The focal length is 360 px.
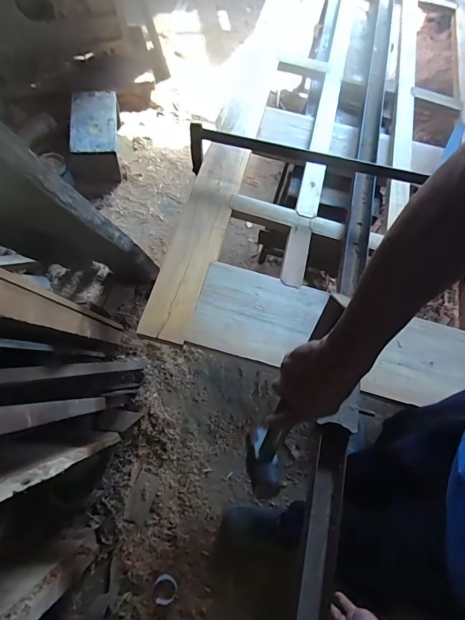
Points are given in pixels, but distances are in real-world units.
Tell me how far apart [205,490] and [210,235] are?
0.79m

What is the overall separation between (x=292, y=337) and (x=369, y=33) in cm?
136.4

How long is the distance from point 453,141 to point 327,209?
0.43m

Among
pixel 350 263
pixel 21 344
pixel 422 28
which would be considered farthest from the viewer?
pixel 422 28

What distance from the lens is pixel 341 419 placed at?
2.129 feet

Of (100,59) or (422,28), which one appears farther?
(422,28)

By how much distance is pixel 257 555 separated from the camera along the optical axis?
3.660ft

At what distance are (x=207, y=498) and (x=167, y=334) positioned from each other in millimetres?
662

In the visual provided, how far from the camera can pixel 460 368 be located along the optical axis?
78.0 centimetres

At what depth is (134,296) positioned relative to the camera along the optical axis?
54.22 inches

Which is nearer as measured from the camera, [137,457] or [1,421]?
[1,421]

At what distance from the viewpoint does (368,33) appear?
4.638 feet

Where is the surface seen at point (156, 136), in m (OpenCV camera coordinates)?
(-0.380, -0.868, 1.827)

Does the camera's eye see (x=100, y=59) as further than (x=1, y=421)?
Yes

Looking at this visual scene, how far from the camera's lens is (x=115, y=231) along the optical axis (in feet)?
2.47

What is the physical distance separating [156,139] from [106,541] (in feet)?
5.59

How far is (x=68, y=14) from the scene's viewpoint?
154.9 centimetres

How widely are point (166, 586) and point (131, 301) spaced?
90.7 centimetres

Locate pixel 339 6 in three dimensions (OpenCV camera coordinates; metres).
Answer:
(0.465, -1.323, 1.588)

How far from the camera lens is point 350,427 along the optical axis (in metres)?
0.65

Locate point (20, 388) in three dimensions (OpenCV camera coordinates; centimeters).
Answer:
(-40.9, 15.2, 70.2)

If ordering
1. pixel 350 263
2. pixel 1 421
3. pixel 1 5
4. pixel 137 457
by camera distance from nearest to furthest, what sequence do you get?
pixel 1 421 → pixel 350 263 → pixel 137 457 → pixel 1 5

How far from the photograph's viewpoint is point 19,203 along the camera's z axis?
2.298ft
